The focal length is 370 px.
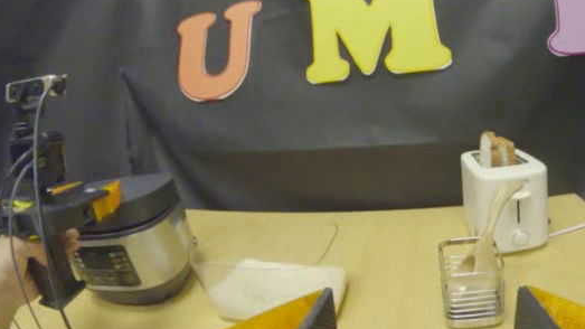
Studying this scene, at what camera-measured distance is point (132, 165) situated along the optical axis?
119.2cm

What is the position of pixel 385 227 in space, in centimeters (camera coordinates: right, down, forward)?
(19.0, 15.0, 74.5)

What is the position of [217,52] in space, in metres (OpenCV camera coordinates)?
(-0.228, -0.347, 0.984)

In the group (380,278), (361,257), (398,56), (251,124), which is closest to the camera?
(380,278)

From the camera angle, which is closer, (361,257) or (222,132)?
(361,257)

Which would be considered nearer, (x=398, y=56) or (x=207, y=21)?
(x=398, y=56)

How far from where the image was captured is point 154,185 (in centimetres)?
57.9

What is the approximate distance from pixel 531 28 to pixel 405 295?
0.604m

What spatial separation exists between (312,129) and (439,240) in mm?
416

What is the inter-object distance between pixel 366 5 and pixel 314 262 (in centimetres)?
62.4

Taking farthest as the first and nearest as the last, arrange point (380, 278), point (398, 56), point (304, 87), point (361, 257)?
point (304, 87), point (398, 56), point (361, 257), point (380, 278)

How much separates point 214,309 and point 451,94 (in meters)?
0.634

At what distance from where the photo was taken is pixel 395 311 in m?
0.430

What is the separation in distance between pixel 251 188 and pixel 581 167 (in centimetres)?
84.2

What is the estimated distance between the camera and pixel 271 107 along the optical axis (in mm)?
922

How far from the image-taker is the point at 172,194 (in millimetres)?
608

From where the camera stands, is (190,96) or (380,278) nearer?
(380,278)

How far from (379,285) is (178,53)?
0.946 meters

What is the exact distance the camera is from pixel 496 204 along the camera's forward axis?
40.9cm

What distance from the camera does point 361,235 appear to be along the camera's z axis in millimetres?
727

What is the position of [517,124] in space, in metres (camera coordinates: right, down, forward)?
(0.449, -0.095, 0.641)

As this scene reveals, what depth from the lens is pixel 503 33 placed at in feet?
1.951

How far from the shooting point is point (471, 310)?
354mm
